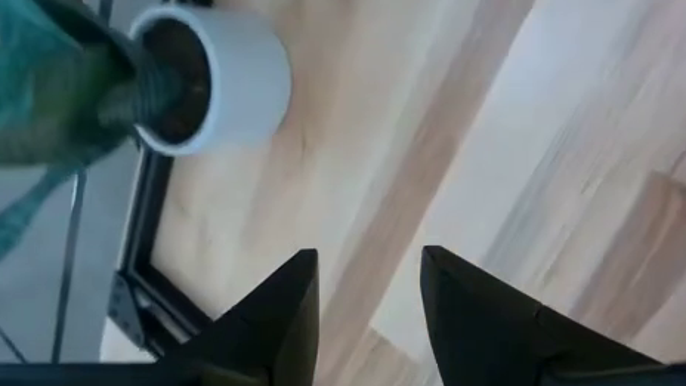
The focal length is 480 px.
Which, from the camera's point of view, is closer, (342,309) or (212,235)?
(342,309)

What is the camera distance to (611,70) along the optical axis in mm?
245

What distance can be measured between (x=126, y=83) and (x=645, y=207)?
0.278 m

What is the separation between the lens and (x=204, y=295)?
444 mm

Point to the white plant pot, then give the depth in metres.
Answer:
(213, 74), 0.288 metres

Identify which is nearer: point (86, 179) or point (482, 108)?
point (482, 108)

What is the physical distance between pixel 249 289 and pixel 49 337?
2831 millimetres

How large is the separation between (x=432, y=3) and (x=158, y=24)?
0.579 feet

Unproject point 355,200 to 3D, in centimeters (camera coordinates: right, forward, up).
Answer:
(0.8, 33.8, -0.5)

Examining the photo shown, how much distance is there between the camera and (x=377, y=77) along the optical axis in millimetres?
311

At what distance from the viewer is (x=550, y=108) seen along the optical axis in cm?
26.3

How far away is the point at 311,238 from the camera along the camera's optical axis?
36.6 centimetres

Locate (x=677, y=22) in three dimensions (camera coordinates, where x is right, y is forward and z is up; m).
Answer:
(0.156, 0.227, 0.080)

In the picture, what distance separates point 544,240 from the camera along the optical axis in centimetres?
27.8

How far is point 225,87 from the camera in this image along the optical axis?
292 mm

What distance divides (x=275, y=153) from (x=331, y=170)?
5.2cm

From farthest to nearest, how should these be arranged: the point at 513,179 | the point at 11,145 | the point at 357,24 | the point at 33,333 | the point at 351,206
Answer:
the point at 33,333
the point at 351,206
the point at 357,24
the point at 513,179
the point at 11,145

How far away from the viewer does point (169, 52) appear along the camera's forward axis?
31.4 centimetres
